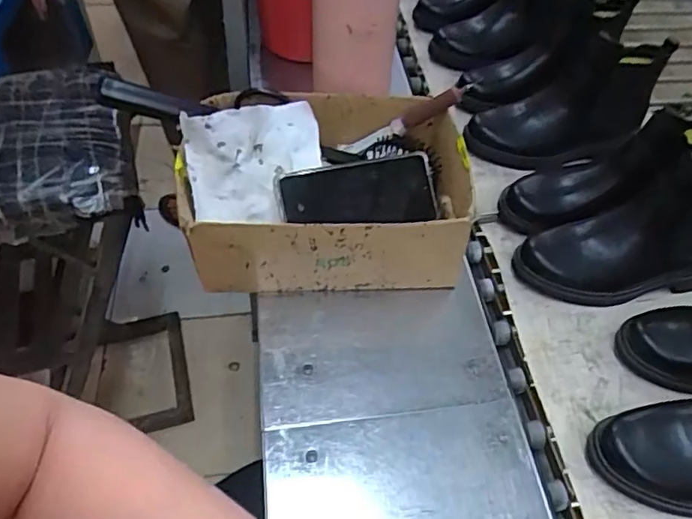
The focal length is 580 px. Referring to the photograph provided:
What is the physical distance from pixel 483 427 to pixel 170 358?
3.296 feet

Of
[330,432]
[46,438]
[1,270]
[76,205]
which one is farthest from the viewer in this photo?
[1,270]

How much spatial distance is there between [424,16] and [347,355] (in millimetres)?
680

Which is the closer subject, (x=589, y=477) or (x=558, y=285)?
(x=589, y=477)

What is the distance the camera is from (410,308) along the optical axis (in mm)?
604

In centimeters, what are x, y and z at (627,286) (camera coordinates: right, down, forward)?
(31.4, 3.1, 63.4)

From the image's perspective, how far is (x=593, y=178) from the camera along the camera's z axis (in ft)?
2.254

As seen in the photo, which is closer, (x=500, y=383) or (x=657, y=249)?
(x=500, y=383)

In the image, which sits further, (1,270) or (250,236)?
(1,270)

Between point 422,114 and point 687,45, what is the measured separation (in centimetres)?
65.1

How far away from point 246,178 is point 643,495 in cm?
47.6

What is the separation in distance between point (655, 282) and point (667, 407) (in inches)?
6.89

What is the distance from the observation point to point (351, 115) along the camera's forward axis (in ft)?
2.155

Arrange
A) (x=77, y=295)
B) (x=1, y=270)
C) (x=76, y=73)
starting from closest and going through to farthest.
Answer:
(x=76, y=73)
(x=1, y=270)
(x=77, y=295)

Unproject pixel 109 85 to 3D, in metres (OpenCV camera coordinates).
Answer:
(-0.224, -0.165, 0.573)

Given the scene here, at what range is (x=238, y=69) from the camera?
3.112ft

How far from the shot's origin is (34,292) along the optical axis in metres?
1.274

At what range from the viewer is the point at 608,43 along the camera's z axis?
0.733 m

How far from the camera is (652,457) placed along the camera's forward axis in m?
0.496

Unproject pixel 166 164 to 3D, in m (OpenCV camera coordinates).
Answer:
(-0.531, -0.281, 1.774)

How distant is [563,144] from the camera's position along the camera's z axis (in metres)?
0.773

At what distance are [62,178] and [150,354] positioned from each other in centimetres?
71.3

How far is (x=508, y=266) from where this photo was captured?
0.658m
